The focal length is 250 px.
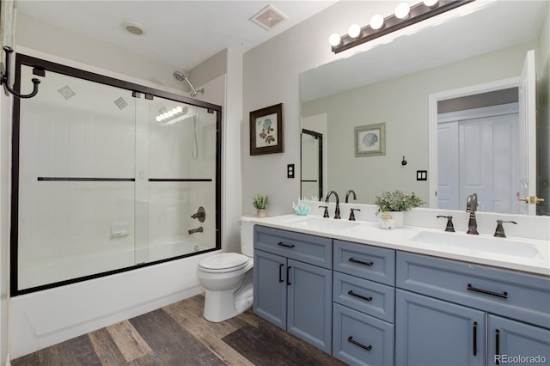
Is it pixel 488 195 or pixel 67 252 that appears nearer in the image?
pixel 488 195

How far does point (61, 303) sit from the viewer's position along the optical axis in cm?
174

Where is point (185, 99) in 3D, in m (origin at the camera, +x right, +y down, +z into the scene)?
(-0.92, -0.86, 2.58)

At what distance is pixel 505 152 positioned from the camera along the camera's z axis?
1.35 m

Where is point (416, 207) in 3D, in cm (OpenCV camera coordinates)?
(92, 16, 165)

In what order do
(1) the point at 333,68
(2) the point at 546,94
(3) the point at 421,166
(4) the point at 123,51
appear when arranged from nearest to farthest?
1. (2) the point at 546,94
2. (3) the point at 421,166
3. (1) the point at 333,68
4. (4) the point at 123,51

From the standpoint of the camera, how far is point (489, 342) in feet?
3.23

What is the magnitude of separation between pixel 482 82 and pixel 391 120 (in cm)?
51

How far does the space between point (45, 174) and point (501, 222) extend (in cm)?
316

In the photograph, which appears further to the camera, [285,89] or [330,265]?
[285,89]

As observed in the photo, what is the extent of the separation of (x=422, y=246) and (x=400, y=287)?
0.74 feet

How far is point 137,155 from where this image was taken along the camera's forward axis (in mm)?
2482

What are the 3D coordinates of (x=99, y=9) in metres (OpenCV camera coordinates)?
(-1.48, -1.46, 2.12)

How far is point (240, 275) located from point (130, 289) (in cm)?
89

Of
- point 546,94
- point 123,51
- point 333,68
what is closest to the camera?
point 546,94

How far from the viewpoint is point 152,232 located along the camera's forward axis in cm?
257

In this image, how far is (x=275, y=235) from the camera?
178 cm

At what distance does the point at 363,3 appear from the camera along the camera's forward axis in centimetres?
188

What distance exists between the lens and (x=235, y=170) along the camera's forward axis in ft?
9.22

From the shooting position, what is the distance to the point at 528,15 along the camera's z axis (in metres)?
1.31

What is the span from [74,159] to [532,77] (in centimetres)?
326

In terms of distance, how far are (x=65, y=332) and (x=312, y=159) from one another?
7.23 feet

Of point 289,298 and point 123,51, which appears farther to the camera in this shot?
point 123,51
